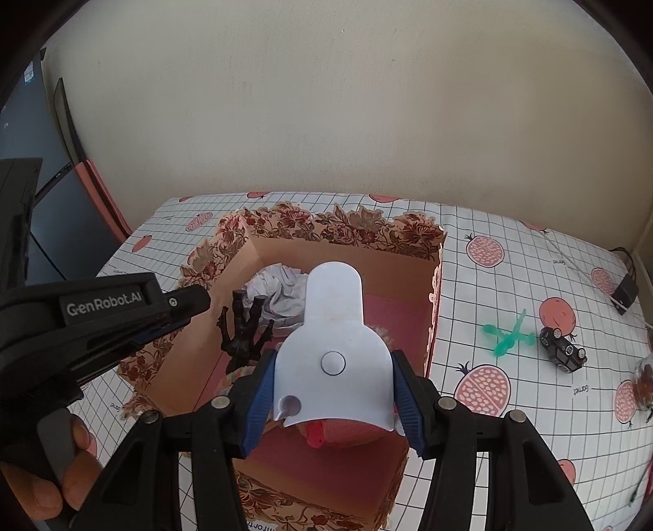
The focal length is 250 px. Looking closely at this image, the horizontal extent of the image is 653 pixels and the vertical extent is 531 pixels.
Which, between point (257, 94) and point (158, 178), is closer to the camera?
point (257, 94)

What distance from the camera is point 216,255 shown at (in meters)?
0.247

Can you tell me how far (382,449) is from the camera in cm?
18.7

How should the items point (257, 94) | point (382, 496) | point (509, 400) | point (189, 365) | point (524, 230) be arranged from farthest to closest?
1. point (257, 94)
2. point (524, 230)
3. point (189, 365)
4. point (509, 400)
5. point (382, 496)

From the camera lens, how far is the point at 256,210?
256 mm

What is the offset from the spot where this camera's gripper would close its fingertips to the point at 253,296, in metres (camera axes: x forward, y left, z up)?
(0.112, 0.078, 0.028)

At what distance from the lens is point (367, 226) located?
0.753 ft

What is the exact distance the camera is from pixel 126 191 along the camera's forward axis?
879mm

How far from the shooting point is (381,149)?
0.427m

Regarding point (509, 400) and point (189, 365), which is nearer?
point (509, 400)

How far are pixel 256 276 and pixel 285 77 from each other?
1.358 ft

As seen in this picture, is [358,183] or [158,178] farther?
[158,178]

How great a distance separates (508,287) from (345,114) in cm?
40.6

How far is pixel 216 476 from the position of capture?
45mm

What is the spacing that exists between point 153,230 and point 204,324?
50.6 centimetres

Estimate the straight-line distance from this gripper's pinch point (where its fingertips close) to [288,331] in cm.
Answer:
13.7

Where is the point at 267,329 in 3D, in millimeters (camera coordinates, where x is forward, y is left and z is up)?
(235, 61, -41)

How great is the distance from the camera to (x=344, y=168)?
49.0cm

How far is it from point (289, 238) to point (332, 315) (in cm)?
18.2

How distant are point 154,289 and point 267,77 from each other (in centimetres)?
52.1

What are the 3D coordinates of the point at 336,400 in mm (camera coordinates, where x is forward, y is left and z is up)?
(100, -2, -48)

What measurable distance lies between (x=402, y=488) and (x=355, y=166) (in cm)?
53.2

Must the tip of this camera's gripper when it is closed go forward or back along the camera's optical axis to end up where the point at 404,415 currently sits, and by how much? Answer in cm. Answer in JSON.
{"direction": "back", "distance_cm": 4.4}

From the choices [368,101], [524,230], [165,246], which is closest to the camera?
[524,230]

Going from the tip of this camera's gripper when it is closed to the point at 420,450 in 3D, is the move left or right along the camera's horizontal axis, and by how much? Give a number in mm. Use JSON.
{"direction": "right", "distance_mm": 27}

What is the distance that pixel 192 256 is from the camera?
216mm

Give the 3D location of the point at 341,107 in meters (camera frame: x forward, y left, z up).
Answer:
(0.385, -0.020, 0.340)
